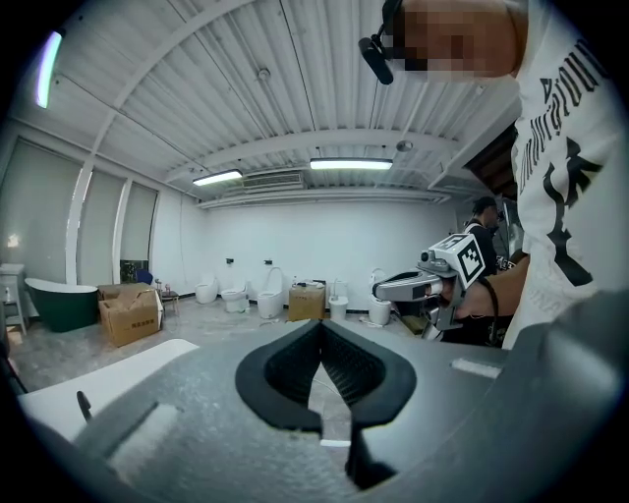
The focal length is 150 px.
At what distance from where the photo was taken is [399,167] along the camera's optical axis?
2143mm

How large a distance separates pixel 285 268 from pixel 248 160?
2416mm

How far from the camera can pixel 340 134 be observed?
1.70m

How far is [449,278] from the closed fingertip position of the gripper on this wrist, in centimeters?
21.4

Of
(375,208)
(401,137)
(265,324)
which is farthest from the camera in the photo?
(375,208)

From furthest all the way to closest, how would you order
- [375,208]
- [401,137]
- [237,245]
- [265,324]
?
[237,245]
[375,208]
[265,324]
[401,137]

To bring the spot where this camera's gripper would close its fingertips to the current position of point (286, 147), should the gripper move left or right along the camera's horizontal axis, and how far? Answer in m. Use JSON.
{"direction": "left", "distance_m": 0.435}

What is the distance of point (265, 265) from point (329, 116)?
320.6 centimetres

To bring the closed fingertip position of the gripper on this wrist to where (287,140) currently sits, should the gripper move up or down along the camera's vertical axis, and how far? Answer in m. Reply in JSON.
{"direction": "up", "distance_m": 1.559}

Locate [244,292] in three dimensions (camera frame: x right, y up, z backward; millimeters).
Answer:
(-1599, -1013, -3011)

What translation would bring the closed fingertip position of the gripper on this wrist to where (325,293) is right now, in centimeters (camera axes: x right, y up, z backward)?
(19.3, -96.1, -301.1)

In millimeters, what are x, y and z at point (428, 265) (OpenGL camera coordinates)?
(206, -36, -235)

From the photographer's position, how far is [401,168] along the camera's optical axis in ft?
7.02

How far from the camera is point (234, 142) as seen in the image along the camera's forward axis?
1870 millimetres

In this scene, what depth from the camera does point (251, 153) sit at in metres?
1.93

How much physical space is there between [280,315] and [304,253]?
4.736 feet

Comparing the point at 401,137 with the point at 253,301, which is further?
the point at 253,301

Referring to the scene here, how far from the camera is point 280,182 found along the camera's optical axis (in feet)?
9.24

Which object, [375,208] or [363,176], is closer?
[363,176]

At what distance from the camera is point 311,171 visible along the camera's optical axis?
2833 mm

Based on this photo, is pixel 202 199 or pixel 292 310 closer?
pixel 292 310

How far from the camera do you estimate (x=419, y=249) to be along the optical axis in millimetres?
3038

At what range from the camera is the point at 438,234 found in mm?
2996

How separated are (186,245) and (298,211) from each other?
3.19m

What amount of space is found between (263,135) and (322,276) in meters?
2.87

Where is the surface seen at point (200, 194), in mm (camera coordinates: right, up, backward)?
(-3198, 1459, -3366)

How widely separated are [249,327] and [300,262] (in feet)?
5.65
